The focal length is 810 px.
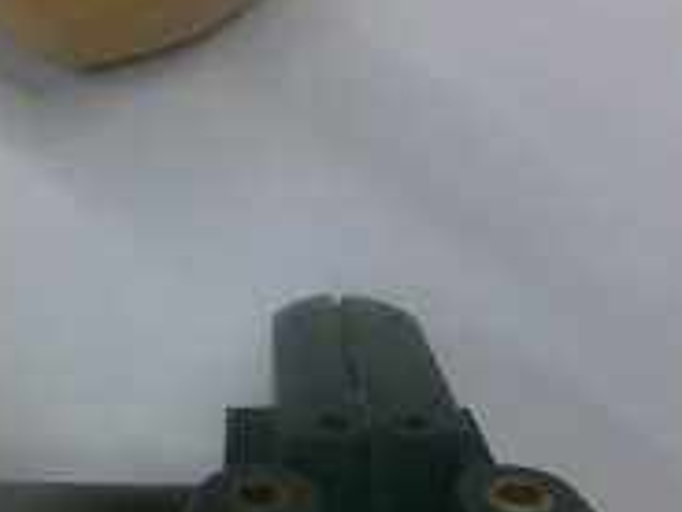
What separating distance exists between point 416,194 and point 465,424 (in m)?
0.064

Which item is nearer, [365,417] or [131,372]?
[365,417]

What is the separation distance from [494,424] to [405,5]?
83 mm

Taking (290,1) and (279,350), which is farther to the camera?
(290,1)

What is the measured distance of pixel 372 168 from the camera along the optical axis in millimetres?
142

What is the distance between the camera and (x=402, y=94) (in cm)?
15.0

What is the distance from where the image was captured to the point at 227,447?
0.082m

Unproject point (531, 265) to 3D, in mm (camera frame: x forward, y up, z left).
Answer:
(135, -2, -31)

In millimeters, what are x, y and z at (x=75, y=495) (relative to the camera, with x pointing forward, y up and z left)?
(83, -26, 28)

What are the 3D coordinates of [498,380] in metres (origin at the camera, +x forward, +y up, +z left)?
(0.125, -0.019, -0.024)

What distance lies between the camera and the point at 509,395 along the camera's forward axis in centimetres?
12.4

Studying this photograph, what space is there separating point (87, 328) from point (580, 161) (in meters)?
0.088

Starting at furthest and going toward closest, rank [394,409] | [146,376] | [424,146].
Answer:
[424,146] → [146,376] → [394,409]

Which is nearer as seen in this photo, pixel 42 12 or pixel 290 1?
pixel 42 12

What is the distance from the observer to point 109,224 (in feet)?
0.435

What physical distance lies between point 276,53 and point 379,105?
0.022m

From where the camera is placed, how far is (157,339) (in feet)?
0.406

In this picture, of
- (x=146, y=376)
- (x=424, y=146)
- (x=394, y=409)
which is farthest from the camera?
(x=424, y=146)

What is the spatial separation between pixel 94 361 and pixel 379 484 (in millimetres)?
62

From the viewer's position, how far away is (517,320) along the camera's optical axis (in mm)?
130

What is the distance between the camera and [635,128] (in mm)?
149

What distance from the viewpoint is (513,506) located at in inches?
2.74
